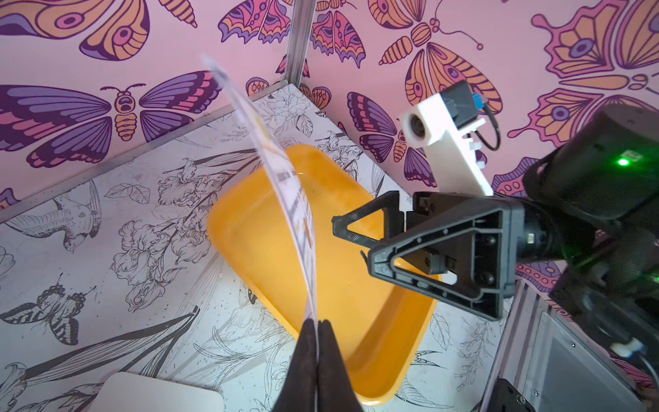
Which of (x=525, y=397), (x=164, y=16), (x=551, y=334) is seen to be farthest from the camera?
(x=551, y=334)

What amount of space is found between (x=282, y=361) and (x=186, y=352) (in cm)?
13.5

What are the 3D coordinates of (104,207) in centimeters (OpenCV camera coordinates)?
(-34.7, 0.9, 37.6)

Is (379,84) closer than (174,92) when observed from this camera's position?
No

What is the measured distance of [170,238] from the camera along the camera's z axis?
0.381 m

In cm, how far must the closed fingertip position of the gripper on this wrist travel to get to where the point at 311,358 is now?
2.4

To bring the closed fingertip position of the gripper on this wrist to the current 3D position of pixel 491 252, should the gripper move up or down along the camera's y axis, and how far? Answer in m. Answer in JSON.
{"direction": "up", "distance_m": 0.023}

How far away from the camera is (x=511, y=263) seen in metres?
0.131

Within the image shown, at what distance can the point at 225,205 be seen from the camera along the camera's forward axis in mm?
364

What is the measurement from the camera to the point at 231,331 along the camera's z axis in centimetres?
34.7

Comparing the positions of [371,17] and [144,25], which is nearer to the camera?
[144,25]

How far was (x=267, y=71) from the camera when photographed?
22.87 inches

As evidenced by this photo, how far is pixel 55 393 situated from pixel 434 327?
0.549m

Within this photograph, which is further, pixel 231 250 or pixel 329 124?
pixel 329 124

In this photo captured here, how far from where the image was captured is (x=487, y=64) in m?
0.358

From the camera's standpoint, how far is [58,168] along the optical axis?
1.233 feet

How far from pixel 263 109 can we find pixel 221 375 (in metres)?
0.493

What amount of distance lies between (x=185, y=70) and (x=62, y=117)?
0.193m

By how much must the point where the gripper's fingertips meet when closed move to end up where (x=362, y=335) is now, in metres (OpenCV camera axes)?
(0.075, 0.158, 0.291)

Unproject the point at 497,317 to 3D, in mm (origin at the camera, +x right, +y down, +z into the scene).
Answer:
(104, 63, 134)

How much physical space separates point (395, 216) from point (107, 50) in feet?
1.448

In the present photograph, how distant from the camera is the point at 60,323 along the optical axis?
0.302 m

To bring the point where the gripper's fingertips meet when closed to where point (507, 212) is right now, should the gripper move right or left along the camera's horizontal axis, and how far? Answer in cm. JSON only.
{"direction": "right", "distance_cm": 10.4}

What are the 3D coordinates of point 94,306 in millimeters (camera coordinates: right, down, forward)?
(-308, 136, 319)

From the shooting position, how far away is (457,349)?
16.55 inches

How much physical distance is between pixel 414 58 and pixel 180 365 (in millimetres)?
595

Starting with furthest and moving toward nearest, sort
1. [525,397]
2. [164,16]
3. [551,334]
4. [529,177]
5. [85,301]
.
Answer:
[551,334] > [525,397] > [164,16] > [85,301] > [529,177]
